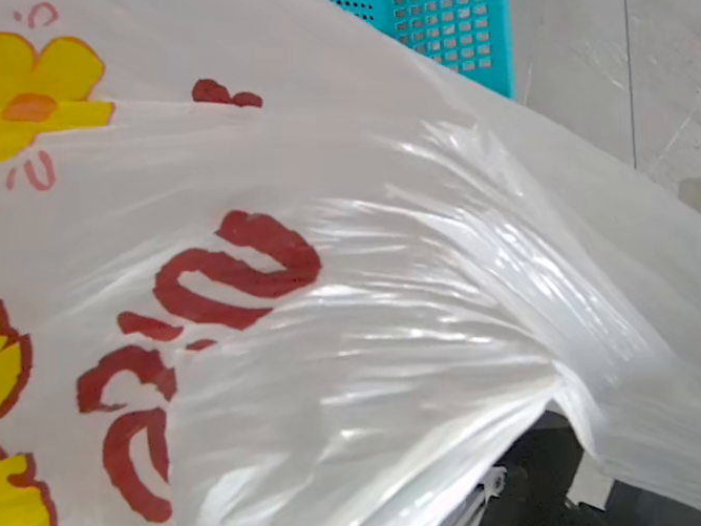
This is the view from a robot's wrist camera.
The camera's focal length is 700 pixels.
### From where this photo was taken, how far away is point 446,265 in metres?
0.109 metres.

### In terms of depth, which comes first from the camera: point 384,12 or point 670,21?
Point 384,12.

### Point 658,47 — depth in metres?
0.750 metres.

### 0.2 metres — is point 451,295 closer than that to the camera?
Yes.

